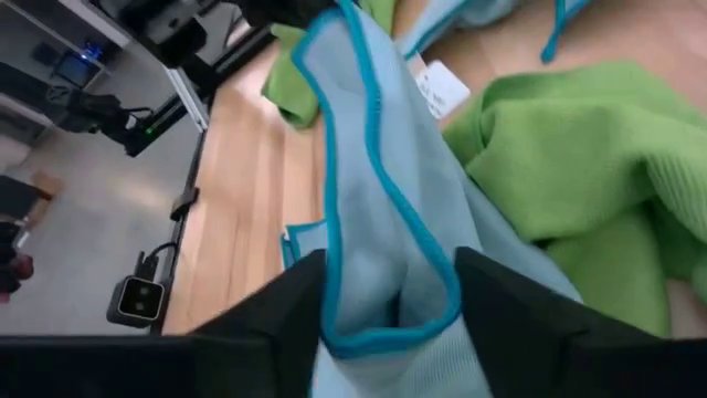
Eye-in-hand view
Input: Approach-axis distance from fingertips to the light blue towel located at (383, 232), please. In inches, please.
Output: 0.7 inches
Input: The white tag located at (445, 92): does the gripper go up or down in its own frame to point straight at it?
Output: up
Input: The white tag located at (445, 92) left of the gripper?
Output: no
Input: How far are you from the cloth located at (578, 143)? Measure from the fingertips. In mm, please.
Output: 119 millimeters
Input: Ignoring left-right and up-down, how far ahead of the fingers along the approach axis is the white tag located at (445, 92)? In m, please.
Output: 0.221 meters
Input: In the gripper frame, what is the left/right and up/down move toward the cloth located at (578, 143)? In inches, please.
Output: 3.7 inches to the right / 0.9 inches up
